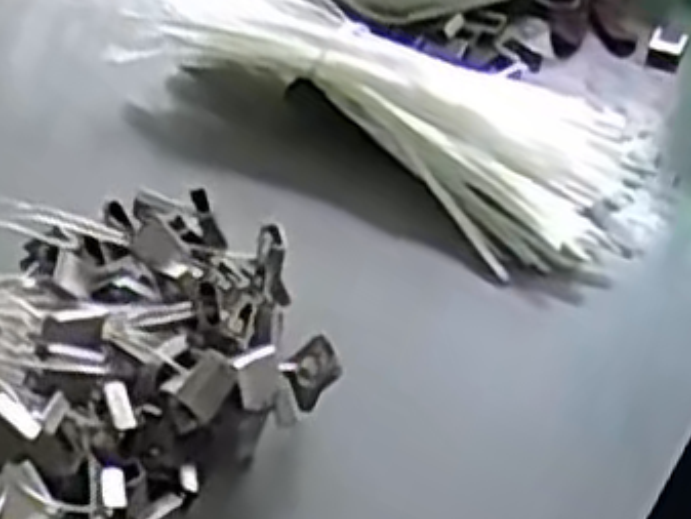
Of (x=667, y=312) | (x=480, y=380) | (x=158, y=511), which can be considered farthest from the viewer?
(x=667, y=312)

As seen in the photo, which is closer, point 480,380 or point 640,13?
point 480,380

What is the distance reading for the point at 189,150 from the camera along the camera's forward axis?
108.8 cm

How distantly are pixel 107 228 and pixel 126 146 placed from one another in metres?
0.273

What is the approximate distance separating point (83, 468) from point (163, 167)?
16.26 inches

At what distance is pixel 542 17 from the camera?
1234 millimetres

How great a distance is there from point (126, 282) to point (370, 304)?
150 millimetres

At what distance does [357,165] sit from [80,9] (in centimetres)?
35.5

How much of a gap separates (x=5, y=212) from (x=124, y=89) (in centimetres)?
28.2

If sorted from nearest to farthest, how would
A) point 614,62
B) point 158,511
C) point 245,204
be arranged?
point 158,511, point 245,204, point 614,62

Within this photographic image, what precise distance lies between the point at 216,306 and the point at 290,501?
0.120 meters

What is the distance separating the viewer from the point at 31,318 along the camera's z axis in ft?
2.578

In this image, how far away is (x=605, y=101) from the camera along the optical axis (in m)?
1.175

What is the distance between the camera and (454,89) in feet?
3.364

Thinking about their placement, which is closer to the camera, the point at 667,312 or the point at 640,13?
the point at 667,312

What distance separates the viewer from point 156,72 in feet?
3.715

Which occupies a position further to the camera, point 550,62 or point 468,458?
point 550,62

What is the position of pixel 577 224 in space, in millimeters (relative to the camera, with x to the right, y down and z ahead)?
(163, -24, 979)

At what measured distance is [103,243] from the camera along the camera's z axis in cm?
84.4

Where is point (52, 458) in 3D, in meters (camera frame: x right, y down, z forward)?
(-0.155, 0.105, 0.736)

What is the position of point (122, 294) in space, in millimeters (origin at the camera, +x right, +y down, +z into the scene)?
(-135, 21, 843)

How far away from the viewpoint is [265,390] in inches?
29.97

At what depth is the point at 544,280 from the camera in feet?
3.167
